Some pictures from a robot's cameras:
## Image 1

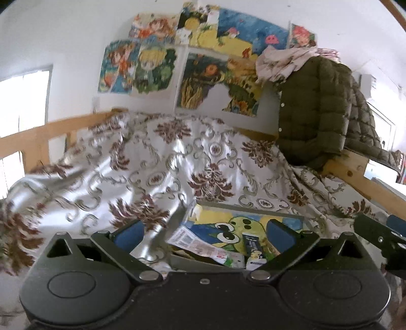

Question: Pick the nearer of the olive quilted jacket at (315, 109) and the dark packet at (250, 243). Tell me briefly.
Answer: The dark packet, it seems.

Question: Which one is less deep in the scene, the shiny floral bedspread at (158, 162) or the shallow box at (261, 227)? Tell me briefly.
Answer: The shallow box.

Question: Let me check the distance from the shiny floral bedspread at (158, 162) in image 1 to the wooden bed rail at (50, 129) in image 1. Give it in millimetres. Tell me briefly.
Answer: approx 396 millimetres

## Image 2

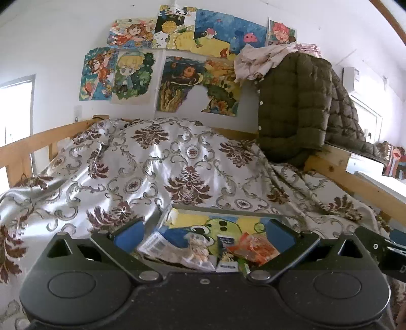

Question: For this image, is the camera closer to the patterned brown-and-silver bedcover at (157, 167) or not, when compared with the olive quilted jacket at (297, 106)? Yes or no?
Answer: yes

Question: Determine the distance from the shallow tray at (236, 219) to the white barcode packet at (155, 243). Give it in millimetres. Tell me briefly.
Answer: It's about 260 millimetres.

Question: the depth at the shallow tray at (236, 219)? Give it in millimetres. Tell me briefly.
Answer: It's about 548 millimetres away.

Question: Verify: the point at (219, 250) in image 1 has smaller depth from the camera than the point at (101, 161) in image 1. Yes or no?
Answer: yes

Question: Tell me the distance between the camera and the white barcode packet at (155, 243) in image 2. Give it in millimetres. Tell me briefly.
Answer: I'd say 384 millimetres.

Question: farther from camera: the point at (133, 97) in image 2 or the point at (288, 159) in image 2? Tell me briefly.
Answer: I'd go with the point at (133, 97) in image 2.

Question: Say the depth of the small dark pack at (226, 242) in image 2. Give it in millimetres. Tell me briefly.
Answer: 448 millimetres.

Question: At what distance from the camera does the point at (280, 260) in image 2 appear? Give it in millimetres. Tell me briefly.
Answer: Estimated at 68 millimetres.

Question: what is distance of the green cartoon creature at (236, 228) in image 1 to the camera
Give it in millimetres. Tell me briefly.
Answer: That's 493 millimetres.

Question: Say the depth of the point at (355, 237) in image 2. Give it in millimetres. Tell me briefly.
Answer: 73 millimetres.

